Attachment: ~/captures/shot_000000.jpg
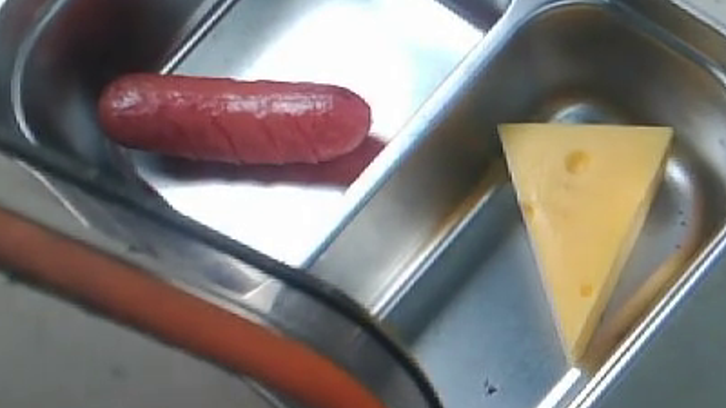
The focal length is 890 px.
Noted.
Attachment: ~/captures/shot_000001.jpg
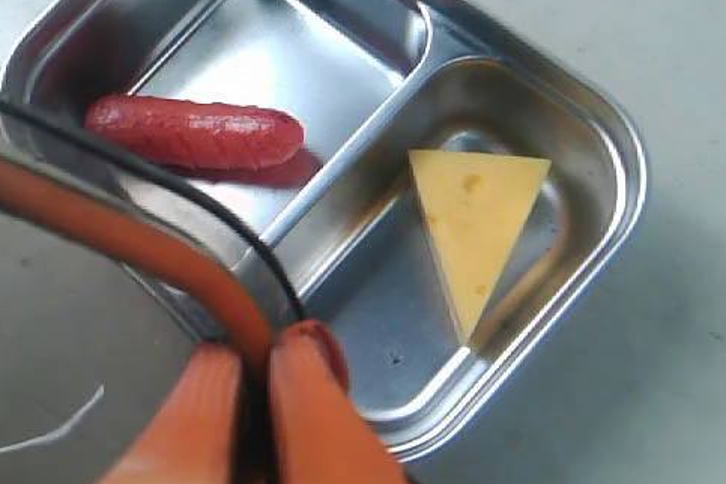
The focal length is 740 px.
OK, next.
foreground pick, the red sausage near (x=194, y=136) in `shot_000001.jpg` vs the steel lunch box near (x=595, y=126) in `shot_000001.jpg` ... The steel lunch box
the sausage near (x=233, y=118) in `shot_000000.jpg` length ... 9.4 cm
